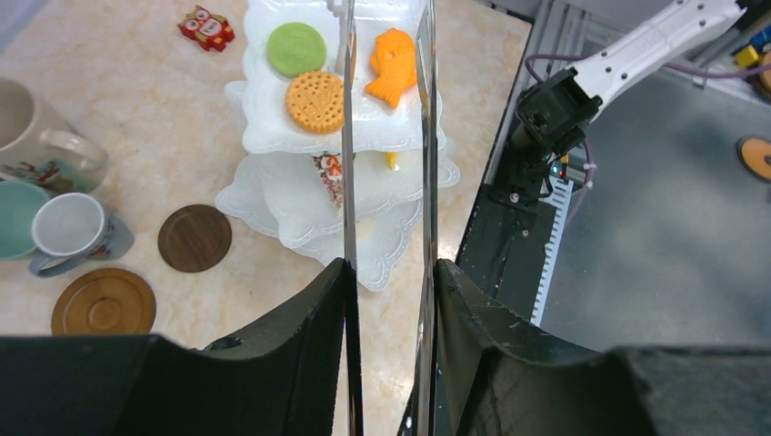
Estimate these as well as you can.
If this photo were flipped top-to-bottom, on which side would the mug seen at <81, 233> appear, left or right?
left
A gripper heading camera-right to come level with the mug seen at <81, 233> halts here. Which error is this, stopped short or overshot?
overshot
